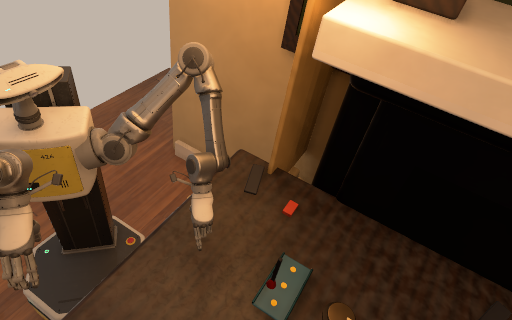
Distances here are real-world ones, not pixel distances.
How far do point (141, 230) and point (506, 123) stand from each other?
1943mm

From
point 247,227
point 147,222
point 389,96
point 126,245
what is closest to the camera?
point 389,96

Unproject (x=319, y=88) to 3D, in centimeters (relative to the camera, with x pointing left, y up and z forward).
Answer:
(-29.2, 32.9, 158.1)

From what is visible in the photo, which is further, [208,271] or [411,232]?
[411,232]

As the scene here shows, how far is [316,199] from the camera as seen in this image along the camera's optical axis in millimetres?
1455

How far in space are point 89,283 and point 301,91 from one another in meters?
1.30

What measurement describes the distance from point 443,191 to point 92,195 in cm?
137.5

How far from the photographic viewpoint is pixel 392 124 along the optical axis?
3.763 feet

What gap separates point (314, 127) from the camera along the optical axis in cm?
188.7

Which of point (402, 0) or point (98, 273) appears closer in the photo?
point (402, 0)

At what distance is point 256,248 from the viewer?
4.078ft

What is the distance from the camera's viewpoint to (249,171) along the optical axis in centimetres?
151.8

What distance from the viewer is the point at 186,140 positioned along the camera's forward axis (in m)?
2.55

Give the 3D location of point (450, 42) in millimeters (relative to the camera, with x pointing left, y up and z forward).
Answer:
(-472, 285, 833)

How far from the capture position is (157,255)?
3.833ft

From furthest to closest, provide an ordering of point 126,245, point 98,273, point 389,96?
point 126,245
point 98,273
point 389,96

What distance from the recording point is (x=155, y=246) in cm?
119.1

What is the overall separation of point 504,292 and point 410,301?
388mm

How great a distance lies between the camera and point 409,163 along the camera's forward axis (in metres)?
1.19

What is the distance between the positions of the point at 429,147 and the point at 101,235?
148.6 centimetres

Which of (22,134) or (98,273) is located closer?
(22,134)

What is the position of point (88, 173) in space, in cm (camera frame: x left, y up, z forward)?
(56.2, -4.5, 115.3)

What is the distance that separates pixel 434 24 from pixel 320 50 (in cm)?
31.3
